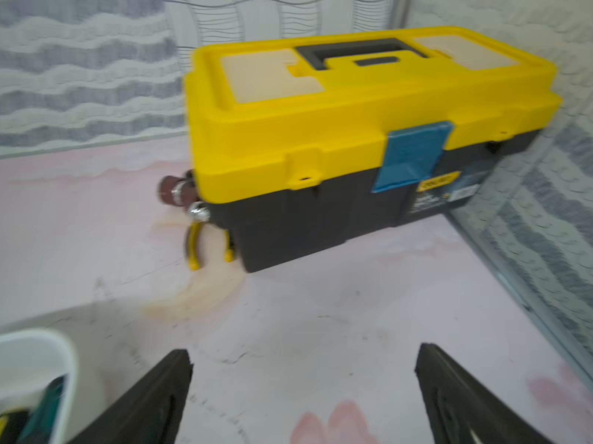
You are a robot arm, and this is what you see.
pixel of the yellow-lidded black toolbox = 353,127
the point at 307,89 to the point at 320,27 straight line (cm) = 35.3
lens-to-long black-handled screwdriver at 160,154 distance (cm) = No long black-handled screwdriver visible.
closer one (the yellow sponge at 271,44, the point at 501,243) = No yellow sponge visible.
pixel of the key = Key not visible.
